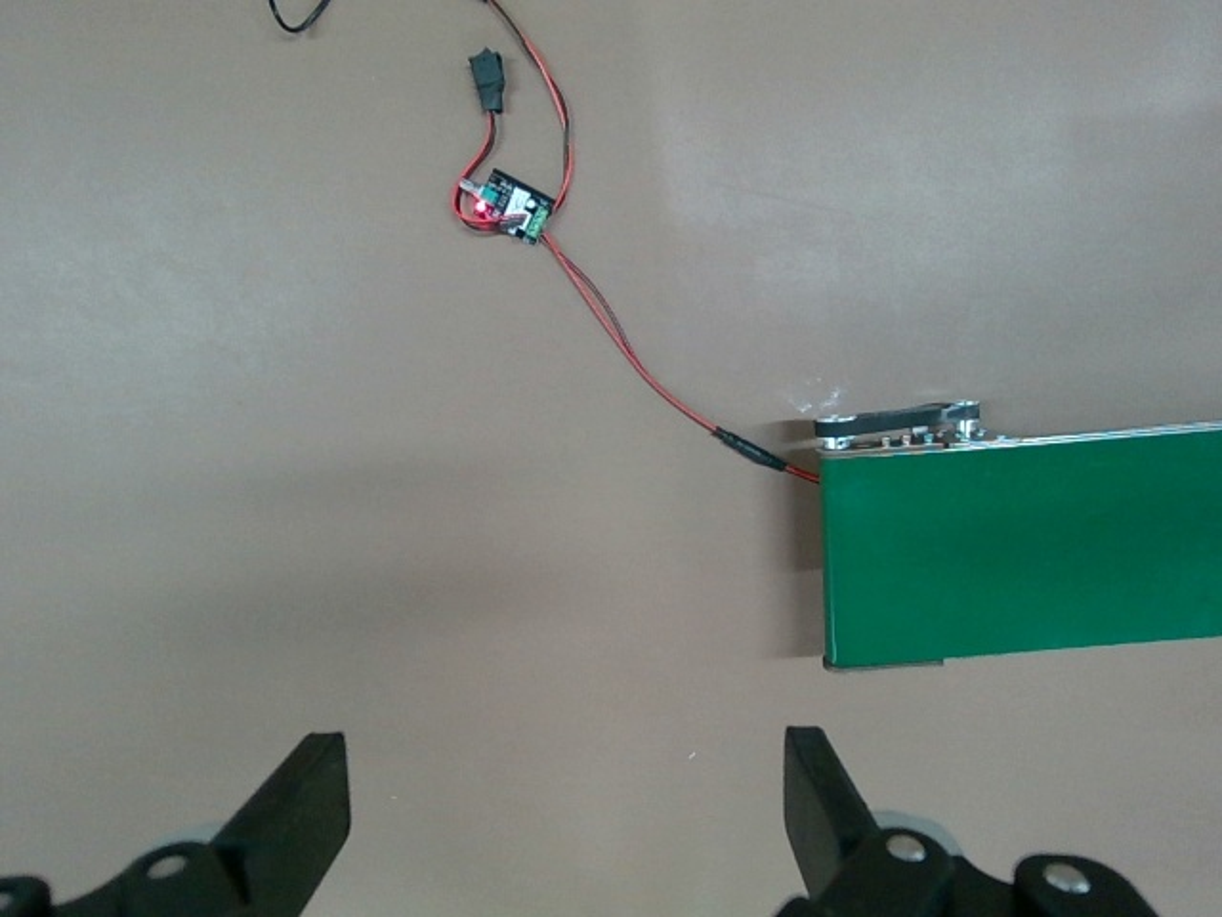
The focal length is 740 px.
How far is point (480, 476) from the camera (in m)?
0.563
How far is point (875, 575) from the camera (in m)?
0.506
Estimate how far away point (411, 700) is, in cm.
59.6
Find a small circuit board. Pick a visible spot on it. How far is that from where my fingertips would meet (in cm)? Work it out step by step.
Where the fingertips would meet: pixel (570, 746), depth ≈ 16.4 cm
Small circuit board: pixel (510, 201), depth ≈ 51.6 cm
Ahead = object depth − fingertip depth = 51.6 − 16.4 = 35.2 cm
Right of the fingertips ≈ -6.4 cm
Down from the fingertips ≈ -24.7 cm
Total distance = √(ahead² + right² + down²) = √(35.2² + (-6.4)² + (-24.7)²) = 43.5 cm
